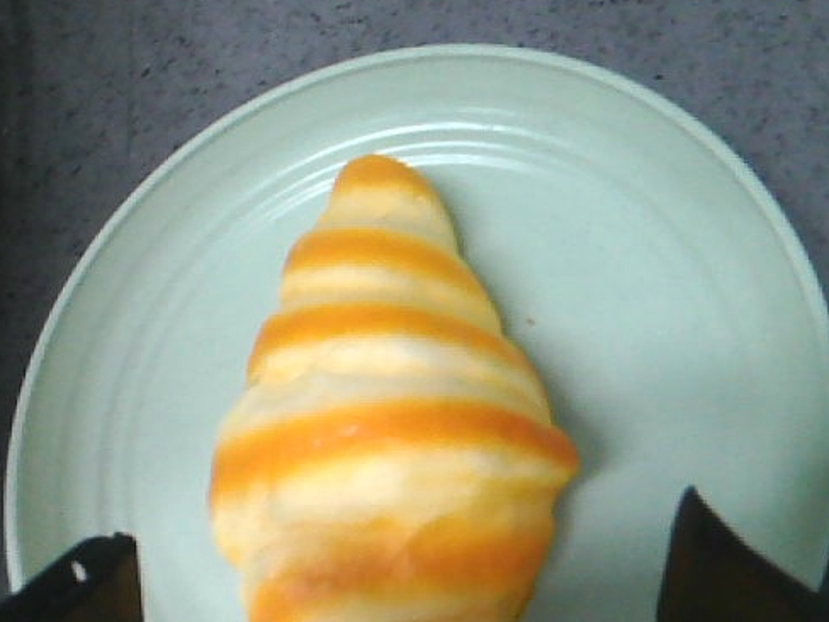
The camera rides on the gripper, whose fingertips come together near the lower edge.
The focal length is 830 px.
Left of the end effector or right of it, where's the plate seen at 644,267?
Right, I think.
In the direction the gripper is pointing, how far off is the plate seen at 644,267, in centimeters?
Roughly 10.5 centimeters ahead of the tips.
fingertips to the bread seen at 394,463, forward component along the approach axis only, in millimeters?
Still 47 millimeters.
